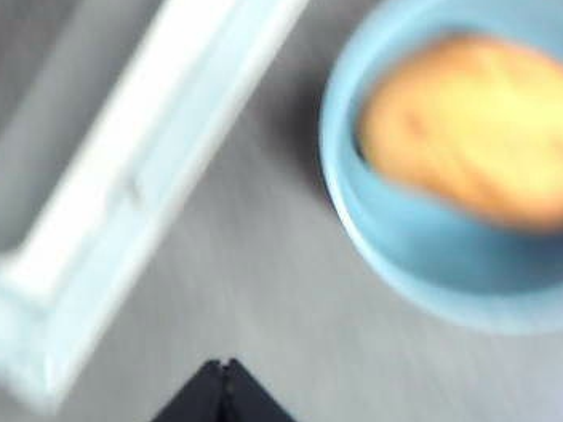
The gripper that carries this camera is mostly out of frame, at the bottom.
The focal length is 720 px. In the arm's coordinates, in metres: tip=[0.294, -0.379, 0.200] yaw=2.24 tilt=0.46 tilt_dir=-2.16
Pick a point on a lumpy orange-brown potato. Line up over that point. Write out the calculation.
Lumpy orange-brown potato: pixel (485, 123)
Where the gripper would land: (291, 341)
Offset right in the picture ≈ 0.071 m
Offset up in the picture ≈ 0.078 m
Picture right, in the arm's axes = (cos(yaw), sin(yaw)) = (cos(2.24), sin(2.24)) = (-0.620, 0.784)
Picture up, in the arm's axes = (-sin(yaw), cos(yaw)) = (-0.784, -0.620)
Move = offset right × picture right + offset up × picture up = 0.071 × (-0.620, 0.784) + 0.078 × (-0.784, -0.620) = (-0.105, 0.007) m
Goal = tip + move = (0.294, -0.379) + (-0.105, 0.007) = (0.189, -0.372) m
Distance to move = √((-0.105)² + 0.007²) = 0.105 m
Lined up to begin with (within 0.02 m)? 0.105 ≥ 0.02, so no
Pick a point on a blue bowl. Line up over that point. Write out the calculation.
Blue bowl: pixel (482, 275)
Where the gripper would land: (291, 341)
Offset right in the picture ≈ 0.072 m
Offset up in the picture ≈ 0.027 m
Picture right, in the arm's axes = (cos(yaw), sin(yaw)) = (cos(2.24), sin(2.24)) = (-0.620, 0.784)
Picture up, in the arm's axes = (-sin(yaw), cos(yaw)) = (-0.784, -0.620)
Move = offset right × picture right + offset up × picture up = 0.072 × (-0.620, 0.784) + 0.027 × (-0.784, -0.620) = (-0.066, 0.040) m
Goal = tip + move = (0.294, -0.379) + (-0.066, 0.040) = (0.228, -0.339) m
Distance to move = √((-0.066)² + 0.040²) = 0.077 m
Lined up to begin with (within 0.02 m)? 0.077 ≥ 0.02, so no
